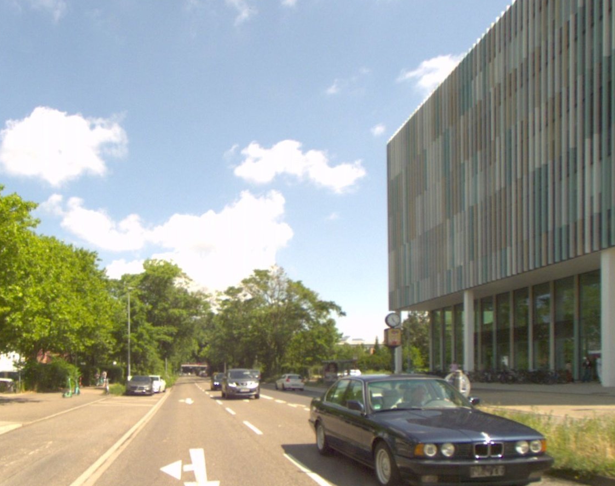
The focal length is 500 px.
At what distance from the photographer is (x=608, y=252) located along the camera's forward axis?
1345 inches

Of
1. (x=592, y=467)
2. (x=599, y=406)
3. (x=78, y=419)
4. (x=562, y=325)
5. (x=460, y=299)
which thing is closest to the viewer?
(x=592, y=467)

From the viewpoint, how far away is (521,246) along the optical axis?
40703 millimetres

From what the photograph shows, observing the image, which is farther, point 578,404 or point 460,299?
point 460,299

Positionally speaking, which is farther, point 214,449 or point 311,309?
point 311,309

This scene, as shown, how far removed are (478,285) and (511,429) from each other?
3792 cm

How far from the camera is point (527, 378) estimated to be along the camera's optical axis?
127ft

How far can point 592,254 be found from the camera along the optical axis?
35.0 m

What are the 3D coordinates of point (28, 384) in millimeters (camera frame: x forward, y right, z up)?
(29839, -18810, -8997)

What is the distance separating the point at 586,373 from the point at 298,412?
2721 cm

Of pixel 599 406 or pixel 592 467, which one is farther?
pixel 599 406

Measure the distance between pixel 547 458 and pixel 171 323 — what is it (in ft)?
192

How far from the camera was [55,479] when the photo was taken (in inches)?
260

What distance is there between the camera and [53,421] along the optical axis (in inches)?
578

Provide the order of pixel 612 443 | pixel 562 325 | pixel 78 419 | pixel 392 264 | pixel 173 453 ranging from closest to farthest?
pixel 612 443 < pixel 173 453 < pixel 78 419 < pixel 562 325 < pixel 392 264

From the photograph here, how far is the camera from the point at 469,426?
9.23 meters

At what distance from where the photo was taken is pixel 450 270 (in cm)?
4981

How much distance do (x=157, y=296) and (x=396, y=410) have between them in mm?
53979

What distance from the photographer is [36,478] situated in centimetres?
658

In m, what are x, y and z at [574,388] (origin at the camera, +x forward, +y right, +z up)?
(32.39, 15.47, -8.87)

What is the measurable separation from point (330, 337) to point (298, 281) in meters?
9.52

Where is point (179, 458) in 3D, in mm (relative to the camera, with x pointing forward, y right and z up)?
(8410, -2333, -3900)

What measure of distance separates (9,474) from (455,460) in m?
6.61
